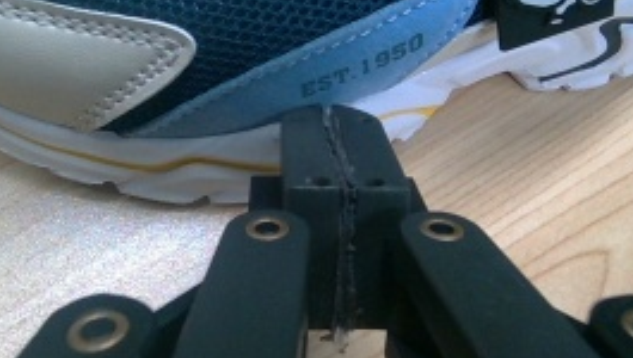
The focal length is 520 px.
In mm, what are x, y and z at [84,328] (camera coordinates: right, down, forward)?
(-27, 17, 60)

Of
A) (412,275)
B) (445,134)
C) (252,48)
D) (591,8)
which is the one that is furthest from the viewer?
(445,134)

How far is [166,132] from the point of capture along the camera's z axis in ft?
0.345

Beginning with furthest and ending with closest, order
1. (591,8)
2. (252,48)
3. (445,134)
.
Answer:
1. (445,134)
2. (591,8)
3. (252,48)

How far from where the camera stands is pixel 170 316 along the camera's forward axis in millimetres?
67

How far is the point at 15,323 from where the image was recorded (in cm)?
10.2

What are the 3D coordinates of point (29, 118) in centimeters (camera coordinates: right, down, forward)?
(-5.7, -1.2, 9.9)

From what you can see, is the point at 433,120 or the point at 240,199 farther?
the point at 433,120

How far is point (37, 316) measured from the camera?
103 mm

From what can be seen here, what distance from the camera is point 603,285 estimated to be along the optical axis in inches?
5.37

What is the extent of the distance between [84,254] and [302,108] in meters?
0.057

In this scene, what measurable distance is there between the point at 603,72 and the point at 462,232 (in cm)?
10.4

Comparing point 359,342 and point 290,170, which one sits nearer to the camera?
point 290,170

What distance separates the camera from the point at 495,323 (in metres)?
0.060

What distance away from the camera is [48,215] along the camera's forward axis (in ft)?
0.363

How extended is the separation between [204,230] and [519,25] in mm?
85

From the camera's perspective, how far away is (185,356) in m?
0.054

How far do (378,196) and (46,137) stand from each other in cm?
6.9

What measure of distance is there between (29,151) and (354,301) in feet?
0.243

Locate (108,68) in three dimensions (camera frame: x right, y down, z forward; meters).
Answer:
(-0.038, -0.020, 0.091)

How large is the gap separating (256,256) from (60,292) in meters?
0.059

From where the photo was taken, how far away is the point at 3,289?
0.103 metres
